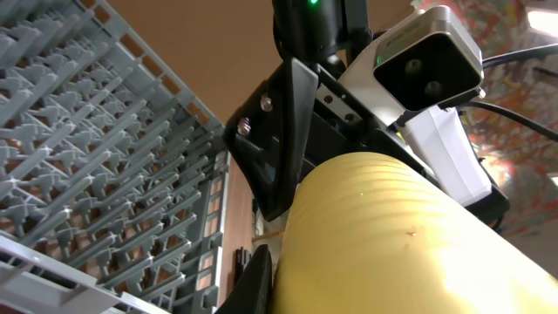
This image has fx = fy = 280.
I'm trying to tell which is farther from the camera, the point at x=173, y=114 or the point at x=13, y=88. Answer in JSON.
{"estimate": "point at x=173, y=114"}
I'm trying to tell which is farther from the camera, the point at x=292, y=191 or the point at x=169, y=294. Answer in JSON.
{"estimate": "point at x=169, y=294"}
I'm trying to tell which is farther from the camera, the point at x=213, y=17 or the point at x=235, y=154. Answer in JSON.
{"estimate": "point at x=213, y=17"}
Find the distance between the point at x=535, y=171 and the camera. [mm] A rough figure will do. Answer in JSON.
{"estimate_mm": 3345}
